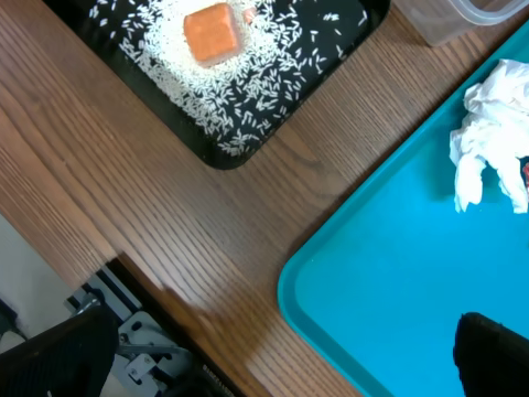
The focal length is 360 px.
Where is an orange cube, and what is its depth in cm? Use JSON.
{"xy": [211, 28], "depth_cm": 27.3}
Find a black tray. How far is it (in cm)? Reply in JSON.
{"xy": [176, 116], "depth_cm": 31.1}
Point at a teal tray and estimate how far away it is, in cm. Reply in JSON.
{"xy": [407, 264], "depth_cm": 31.4}
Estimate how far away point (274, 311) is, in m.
0.335
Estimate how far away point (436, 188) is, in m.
0.303
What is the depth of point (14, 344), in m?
1.287
